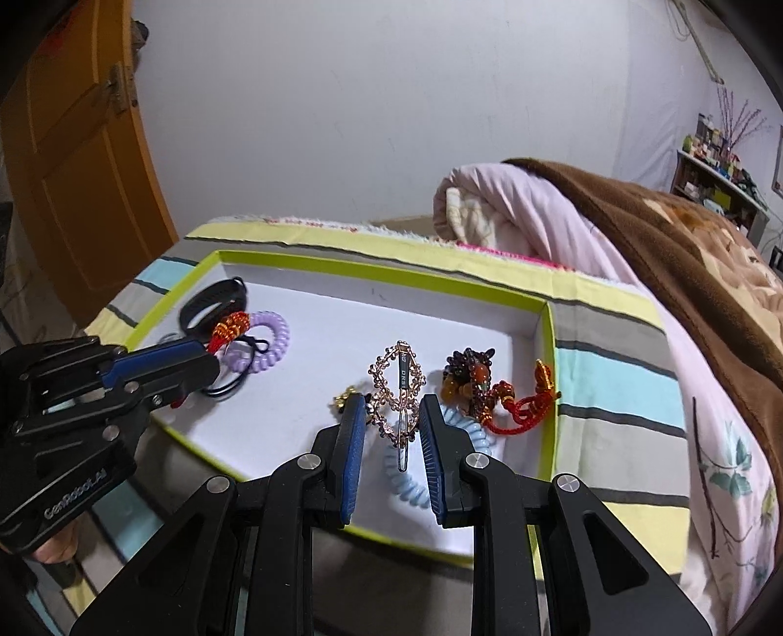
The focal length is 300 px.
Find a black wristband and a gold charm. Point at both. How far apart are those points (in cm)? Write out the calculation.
Black wristband: at (226, 294), depth: about 22.2 cm
Gold charm: at (401, 436), depth: about 11.8 cm
Gap across the image: about 15.7 cm
Depth gap = 22.2 - 11.8 = 10.4 cm
Total distance = sqrt(gap across the image^2 + depth gap^2) = sqrt(15.7^2 + 10.4^2) = 18.8 cm
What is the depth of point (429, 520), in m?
0.119
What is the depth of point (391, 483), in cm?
13.2
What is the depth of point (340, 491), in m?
0.070
